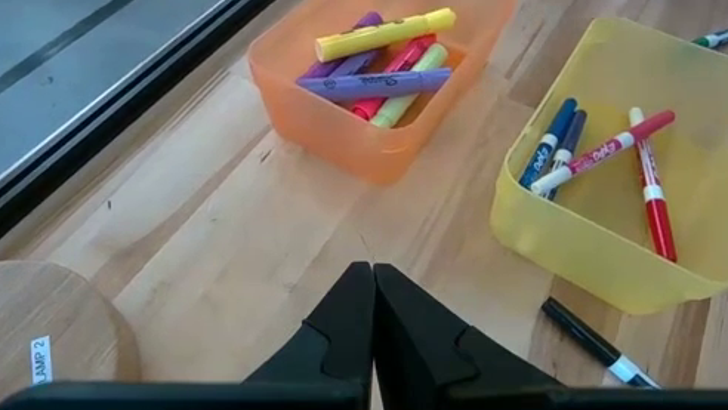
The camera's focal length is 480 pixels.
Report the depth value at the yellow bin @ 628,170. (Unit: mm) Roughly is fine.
It's about 360 mm away.
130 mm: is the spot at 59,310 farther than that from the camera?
Yes
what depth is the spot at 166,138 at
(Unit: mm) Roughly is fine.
357 mm.
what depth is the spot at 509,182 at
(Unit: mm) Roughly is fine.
272 mm or so.
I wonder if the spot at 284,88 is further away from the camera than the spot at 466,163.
No
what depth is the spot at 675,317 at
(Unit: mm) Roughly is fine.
Looks like 299 mm.
